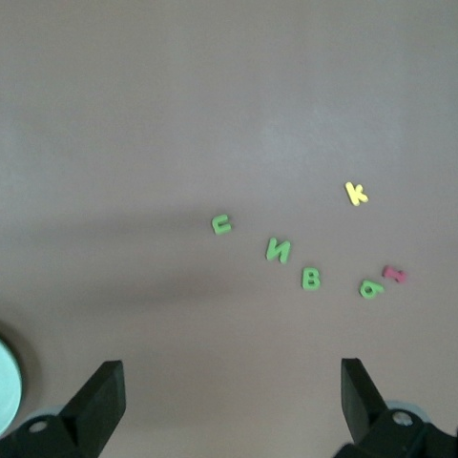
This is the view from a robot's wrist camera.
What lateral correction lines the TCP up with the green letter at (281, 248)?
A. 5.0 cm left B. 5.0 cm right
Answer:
B. 5.0 cm right
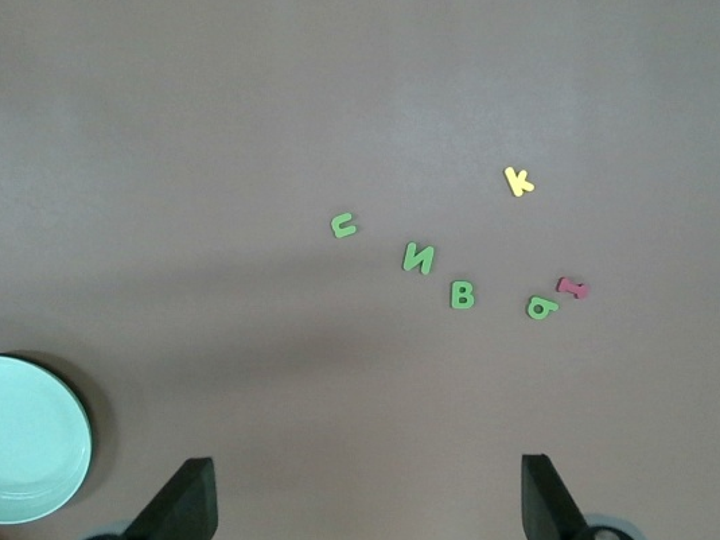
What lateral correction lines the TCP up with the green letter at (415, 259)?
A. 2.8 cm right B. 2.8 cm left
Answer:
A. 2.8 cm right
